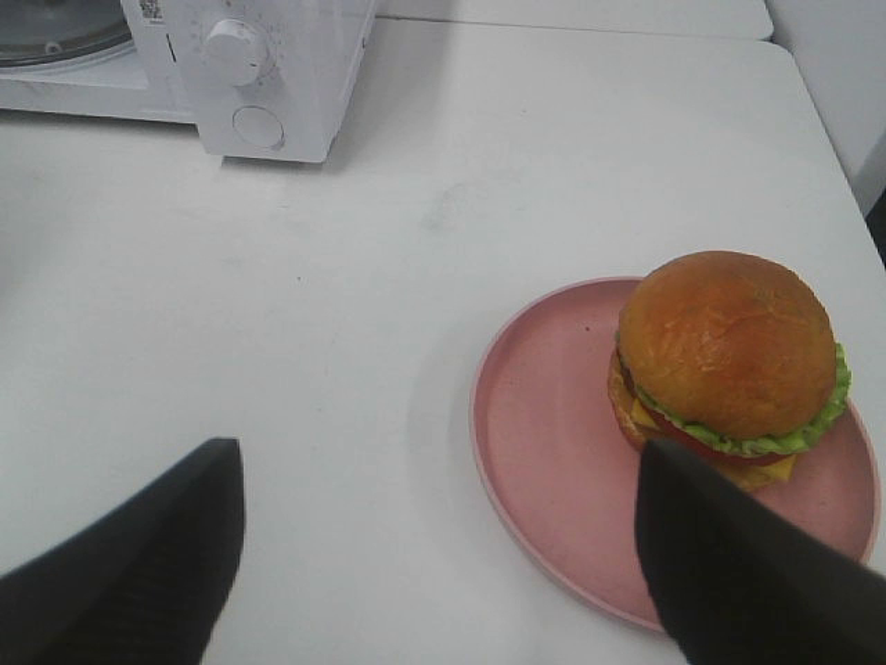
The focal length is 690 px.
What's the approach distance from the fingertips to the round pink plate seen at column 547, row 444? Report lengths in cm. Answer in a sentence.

Along where the gripper points, the separation between its tips and the round pink plate seen at column 547, row 444 is 22.2 cm.

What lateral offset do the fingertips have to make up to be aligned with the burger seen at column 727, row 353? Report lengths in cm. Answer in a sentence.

Compared with the fingertips, the burger seen at column 727, row 353 sits off to the side by 12.9 cm right.

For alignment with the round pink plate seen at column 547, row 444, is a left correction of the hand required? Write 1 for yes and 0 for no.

0

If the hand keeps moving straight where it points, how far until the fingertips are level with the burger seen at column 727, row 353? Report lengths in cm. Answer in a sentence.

Along the tool axis, the burger seen at column 727, row 353 sits beyond the tool tip by 17.5 cm.

